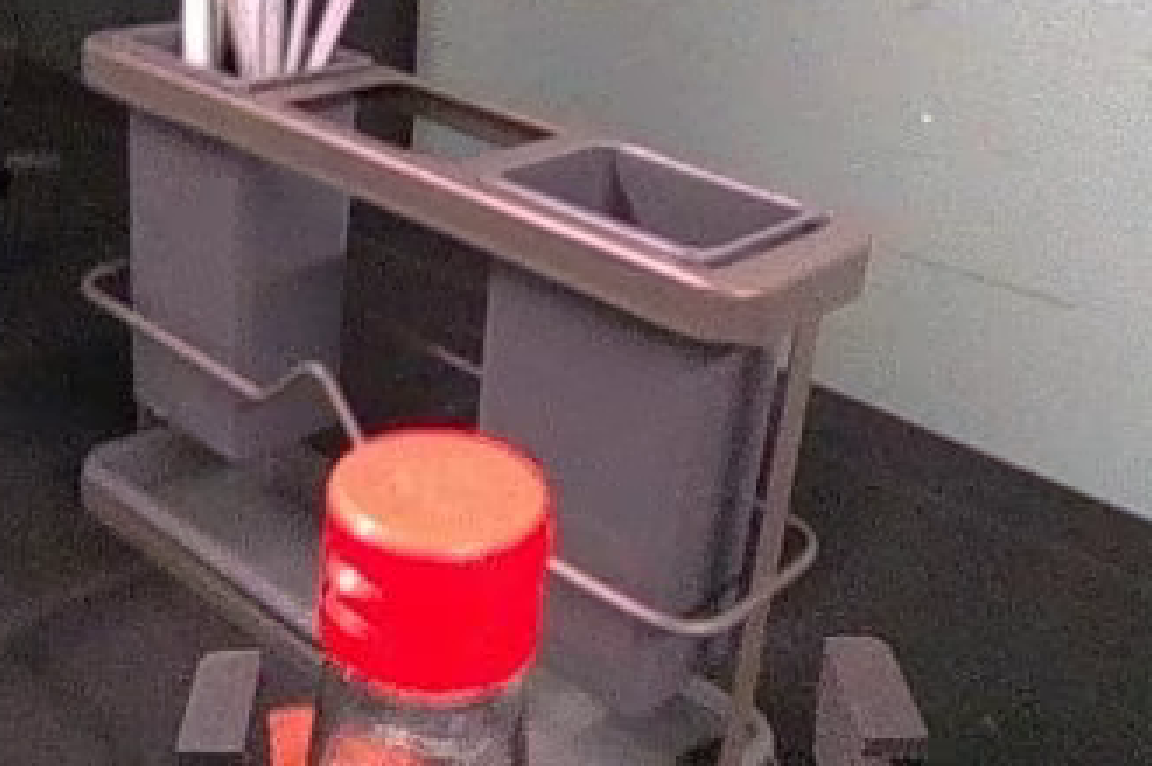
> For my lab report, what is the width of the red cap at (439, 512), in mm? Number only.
28
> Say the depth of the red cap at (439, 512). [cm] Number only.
17.5
